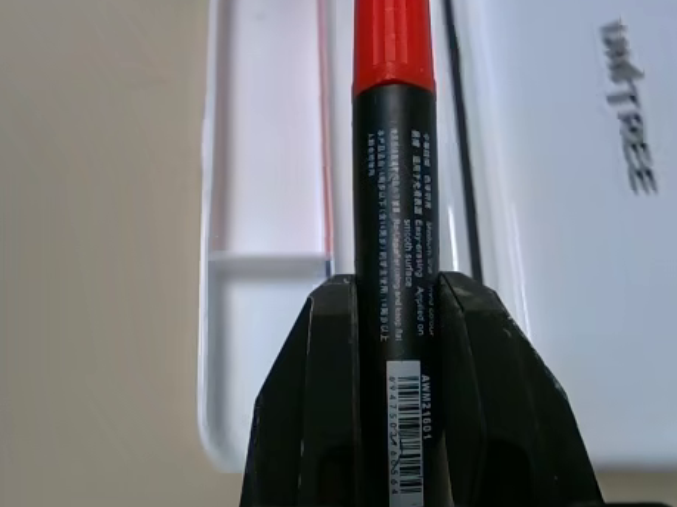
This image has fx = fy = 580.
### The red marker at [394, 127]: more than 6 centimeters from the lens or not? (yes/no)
Yes.

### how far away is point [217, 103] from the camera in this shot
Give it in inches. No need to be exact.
8 inches.

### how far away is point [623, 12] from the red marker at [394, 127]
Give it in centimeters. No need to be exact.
I'd say 10 centimeters.

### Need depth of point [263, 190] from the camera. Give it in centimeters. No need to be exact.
Roughly 19 centimeters from the viewpoint.

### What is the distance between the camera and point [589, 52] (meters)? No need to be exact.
About 0.17 meters from the camera.

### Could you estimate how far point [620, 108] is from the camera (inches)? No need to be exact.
It's roughly 6 inches from the lens.

